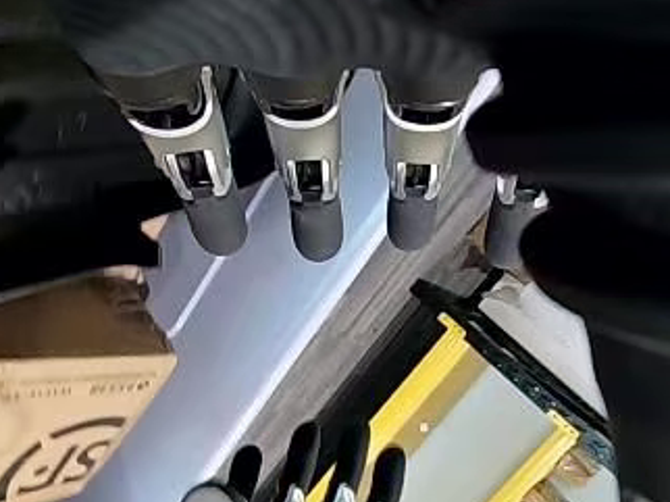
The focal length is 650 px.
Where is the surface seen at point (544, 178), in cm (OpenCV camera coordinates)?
(2.0, -0.7, 6.6)

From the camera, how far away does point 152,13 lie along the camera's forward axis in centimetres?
8.6

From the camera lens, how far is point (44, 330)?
0.34m

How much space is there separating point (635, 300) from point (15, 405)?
0.33 meters

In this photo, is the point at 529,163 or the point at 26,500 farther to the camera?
the point at 26,500

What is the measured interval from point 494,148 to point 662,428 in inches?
1.35

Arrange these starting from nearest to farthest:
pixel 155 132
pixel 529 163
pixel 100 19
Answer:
1. pixel 529 163
2. pixel 100 19
3. pixel 155 132

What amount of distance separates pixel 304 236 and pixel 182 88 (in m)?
0.07

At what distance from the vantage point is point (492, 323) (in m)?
1.40

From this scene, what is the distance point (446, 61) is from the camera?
0.09 meters

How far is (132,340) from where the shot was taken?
0.38 m

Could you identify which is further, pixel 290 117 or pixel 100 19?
pixel 290 117

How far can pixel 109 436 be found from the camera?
15.25 inches

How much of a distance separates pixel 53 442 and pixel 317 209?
264 millimetres

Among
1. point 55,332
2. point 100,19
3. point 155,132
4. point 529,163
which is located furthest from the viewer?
point 55,332

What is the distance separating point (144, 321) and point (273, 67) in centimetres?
33.2

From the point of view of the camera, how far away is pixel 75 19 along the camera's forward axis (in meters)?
0.09

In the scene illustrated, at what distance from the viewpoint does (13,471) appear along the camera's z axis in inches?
13.74

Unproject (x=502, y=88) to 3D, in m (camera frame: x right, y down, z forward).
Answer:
(0.017, -0.016, 0.070)

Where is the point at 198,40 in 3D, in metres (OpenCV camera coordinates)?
(-0.017, -0.026, 0.090)

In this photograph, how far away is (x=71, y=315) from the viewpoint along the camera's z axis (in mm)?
361

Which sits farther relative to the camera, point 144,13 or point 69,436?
point 69,436
